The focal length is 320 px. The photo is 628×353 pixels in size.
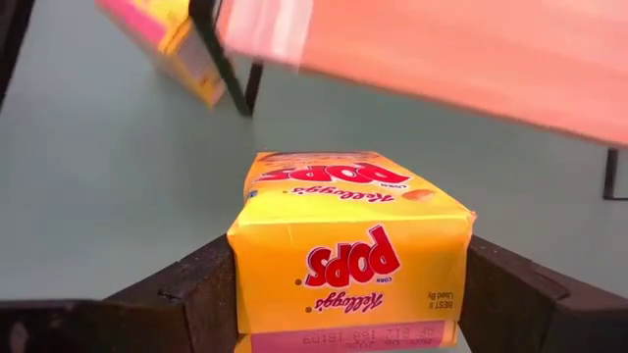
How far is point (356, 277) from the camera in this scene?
3.22 inches

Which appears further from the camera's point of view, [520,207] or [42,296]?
[520,207]

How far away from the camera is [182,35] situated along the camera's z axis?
7.81 inches

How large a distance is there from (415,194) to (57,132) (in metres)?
0.351

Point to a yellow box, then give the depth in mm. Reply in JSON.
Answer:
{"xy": [348, 249], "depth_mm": 81}

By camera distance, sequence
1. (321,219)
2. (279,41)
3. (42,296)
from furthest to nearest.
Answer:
1. (42,296)
2. (279,41)
3. (321,219)

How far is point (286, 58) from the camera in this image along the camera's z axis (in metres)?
0.179

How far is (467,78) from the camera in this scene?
185mm

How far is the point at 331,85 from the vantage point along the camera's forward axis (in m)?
0.331

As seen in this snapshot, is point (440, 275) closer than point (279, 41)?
Yes

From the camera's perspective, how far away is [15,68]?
0.304 metres

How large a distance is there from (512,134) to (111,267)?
432 mm

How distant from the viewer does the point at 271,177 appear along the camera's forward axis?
0.122m

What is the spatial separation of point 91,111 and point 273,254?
0.321 meters

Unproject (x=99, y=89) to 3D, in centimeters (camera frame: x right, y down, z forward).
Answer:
(-21.4, -8.9, 31.0)

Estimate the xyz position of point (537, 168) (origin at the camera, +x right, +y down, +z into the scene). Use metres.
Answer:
(0.241, -0.013, 0.344)

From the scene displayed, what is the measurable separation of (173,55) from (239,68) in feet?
0.404

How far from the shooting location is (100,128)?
307 millimetres
